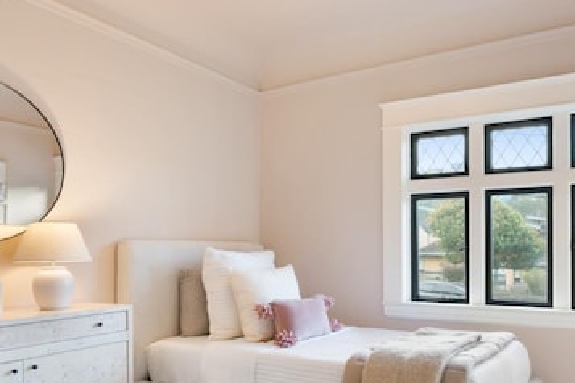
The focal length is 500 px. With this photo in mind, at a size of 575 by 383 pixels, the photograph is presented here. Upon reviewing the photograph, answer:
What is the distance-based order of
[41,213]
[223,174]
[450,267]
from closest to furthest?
[41,213] < [450,267] < [223,174]

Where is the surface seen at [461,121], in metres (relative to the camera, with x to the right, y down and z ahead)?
(1.24, -0.49, 3.46)

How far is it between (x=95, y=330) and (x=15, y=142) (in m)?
1.09

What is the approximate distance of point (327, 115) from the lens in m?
4.11

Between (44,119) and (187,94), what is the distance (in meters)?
1.13

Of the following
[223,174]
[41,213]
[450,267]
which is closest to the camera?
[41,213]

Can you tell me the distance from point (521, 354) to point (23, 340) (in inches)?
99.4

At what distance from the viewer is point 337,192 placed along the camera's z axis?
13.1ft

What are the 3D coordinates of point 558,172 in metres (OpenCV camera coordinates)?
(1.76, -0.12, 3.06)

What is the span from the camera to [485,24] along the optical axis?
11.3ft

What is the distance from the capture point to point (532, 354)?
2993 mm

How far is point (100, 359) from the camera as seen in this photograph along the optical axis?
265 centimetres

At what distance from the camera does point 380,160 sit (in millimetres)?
3778

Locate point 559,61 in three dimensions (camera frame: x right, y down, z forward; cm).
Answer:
(177, -84, 312)

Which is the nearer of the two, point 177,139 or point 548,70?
point 548,70

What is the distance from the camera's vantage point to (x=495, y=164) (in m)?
3.37

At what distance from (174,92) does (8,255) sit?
1.59 metres

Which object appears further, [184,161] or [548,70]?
[184,161]

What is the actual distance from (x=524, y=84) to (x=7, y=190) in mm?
3113

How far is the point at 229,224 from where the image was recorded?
413cm

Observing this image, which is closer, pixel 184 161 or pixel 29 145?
pixel 29 145

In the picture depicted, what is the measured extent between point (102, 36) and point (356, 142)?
1861 millimetres

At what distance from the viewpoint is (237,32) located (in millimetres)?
4196
